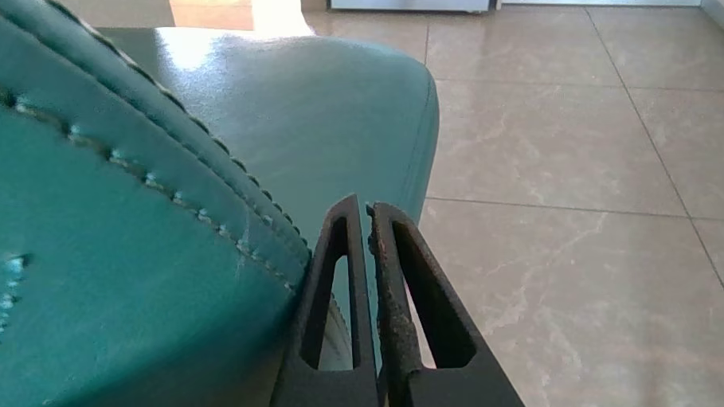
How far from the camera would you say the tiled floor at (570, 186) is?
1.27m

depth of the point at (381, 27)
2.04m

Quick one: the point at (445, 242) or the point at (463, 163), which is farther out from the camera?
The point at (463, 163)

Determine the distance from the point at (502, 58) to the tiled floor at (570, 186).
0.71m

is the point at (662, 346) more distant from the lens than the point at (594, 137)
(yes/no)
No

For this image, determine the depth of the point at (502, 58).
1.81m

